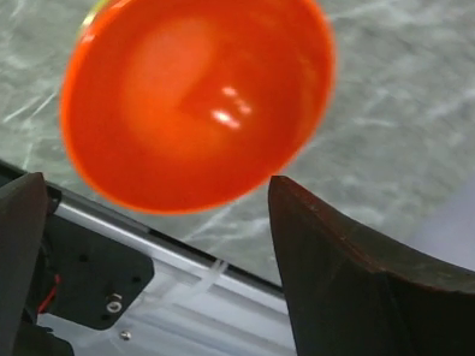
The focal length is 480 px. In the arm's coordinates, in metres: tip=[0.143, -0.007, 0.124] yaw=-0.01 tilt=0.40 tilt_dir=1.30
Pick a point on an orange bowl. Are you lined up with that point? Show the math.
Orange bowl: at (199, 79)
Where the gripper would land: (145, 102)
Gap right in the picture ≈ 0.023 m
Gap up in the picture ≈ 0.007 m
Picture right, in the arm's axes = (cos(yaw), sin(yaw)) = (cos(-0.01), sin(-0.01)) = (1.000, -0.010)
Picture up, in the arm's axes = (-sin(yaw), cos(yaw)) = (0.010, 1.000)
Move = gap right · picture right + gap up · picture up = 0.023 · (1.000, -0.010) + 0.007 · (0.010, 1.000) = (0.023, 0.007) m
Goal = tip + move = (0.143, -0.007) + (0.023, 0.007) = (0.166, 0.000) m
Distance to move = √(0.023² + 0.007²) = 0.024 m
Lined up (within 0.02 m)? 0.024 ≥ 0.02, so no
